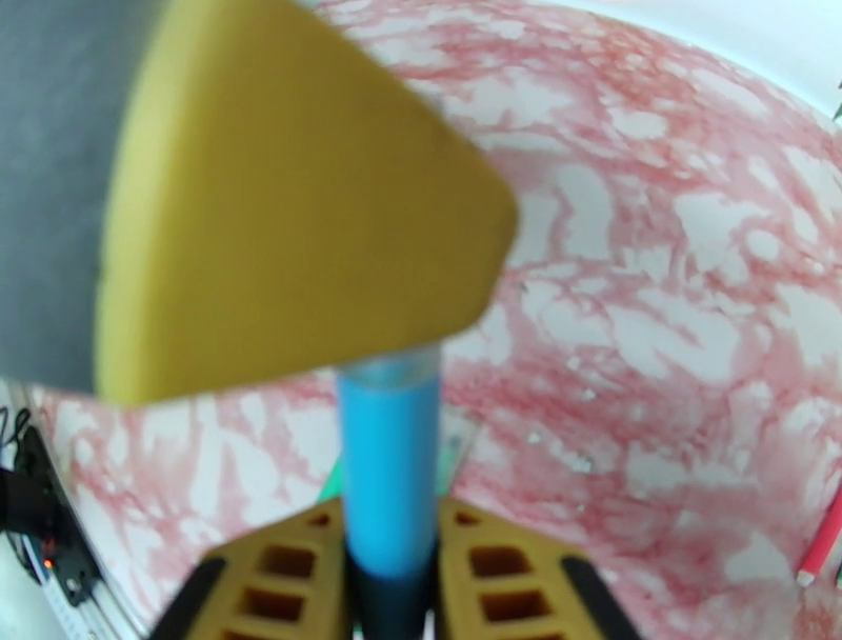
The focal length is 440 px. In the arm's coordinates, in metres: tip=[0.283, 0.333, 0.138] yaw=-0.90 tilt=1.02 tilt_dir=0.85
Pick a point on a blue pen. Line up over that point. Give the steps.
Blue pen: pixel (389, 394)
Going straight down, the gripper lands at: (407, 521)
Error right in the image ~ 0.011 m (measured in the arm's xy plane; from this camera angle, the point appears left of the landing spot)
Error up in the image ~ 0.014 m
Image right, in the arm's axes = (cos(yaw), sin(yaw)) = (cos(-0.90), sin(-0.90)) = (0.622, -0.783)
Image up, in the arm's axes = (-sin(yaw), cos(yaw)) = (0.783, 0.622)
Move = error right * image right + error up * image up = 0.011 * (0.622, -0.783) + 0.014 * (0.783, 0.622) = (0.018, 0.000) m
Goal = tip + move = (0.283, 0.333) + (0.018, 0.000) = (0.301, 0.333) m
Distance to move = sqrt(0.018**2 + 0.000**2) = 0.018 m
Lined up before moving (within 0.02 m)? 0.018 < 0.02, so yes
